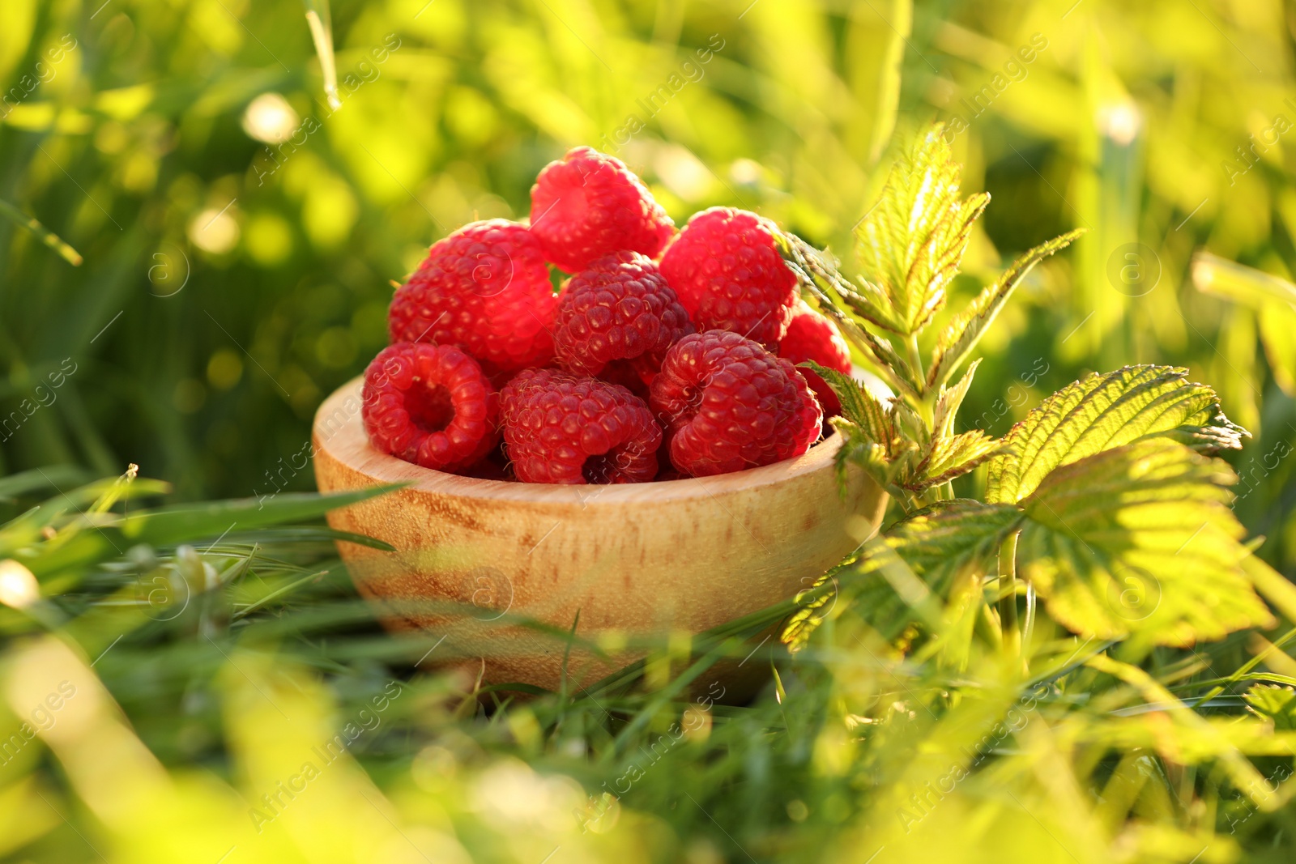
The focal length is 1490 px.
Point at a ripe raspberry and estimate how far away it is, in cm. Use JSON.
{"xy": [481, 297], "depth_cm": 22.0}
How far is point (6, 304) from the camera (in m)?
0.279
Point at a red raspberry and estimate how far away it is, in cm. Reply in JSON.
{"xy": [732, 404], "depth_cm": 20.0}
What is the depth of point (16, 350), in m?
0.276
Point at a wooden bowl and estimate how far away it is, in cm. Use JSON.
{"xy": [582, 550], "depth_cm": 19.3}
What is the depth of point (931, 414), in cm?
20.1
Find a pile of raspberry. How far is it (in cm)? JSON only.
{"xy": [603, 341], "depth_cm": 20.9}
